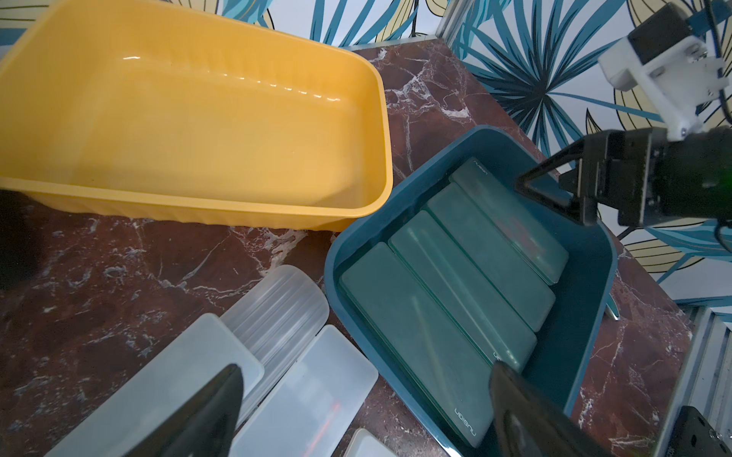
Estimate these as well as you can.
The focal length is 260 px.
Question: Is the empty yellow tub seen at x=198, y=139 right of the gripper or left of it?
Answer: From what I can see, left.

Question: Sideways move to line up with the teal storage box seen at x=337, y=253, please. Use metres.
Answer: 0.026 m left or so.

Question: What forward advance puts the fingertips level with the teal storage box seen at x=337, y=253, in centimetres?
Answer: About 14.0 cm, forward only.

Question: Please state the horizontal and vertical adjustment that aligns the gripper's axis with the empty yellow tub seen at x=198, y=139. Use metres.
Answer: You'd move 0.204 m left and 0.037 m up.

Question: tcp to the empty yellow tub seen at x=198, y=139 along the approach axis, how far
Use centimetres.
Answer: Close to 26.3 cm.

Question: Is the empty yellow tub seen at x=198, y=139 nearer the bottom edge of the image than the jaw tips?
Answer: No.

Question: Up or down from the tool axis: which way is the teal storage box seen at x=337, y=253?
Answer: It's down in the gripper's frame.

